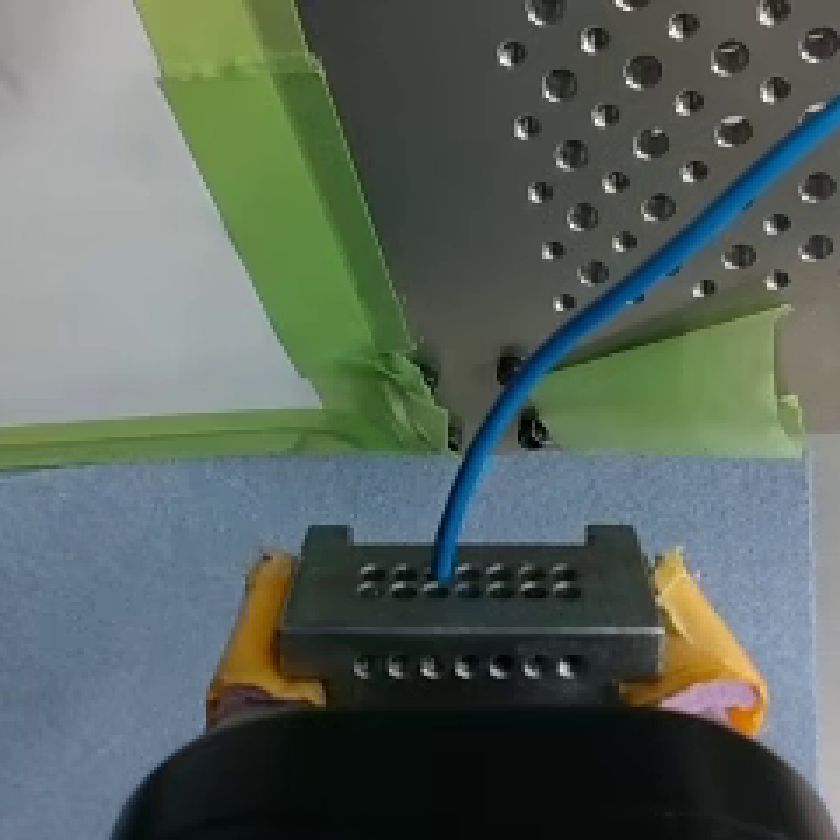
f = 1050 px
Q: How long does the green tape near (673, 397) measure from end to end? (Unit: centimetres) Number only.
A: 8
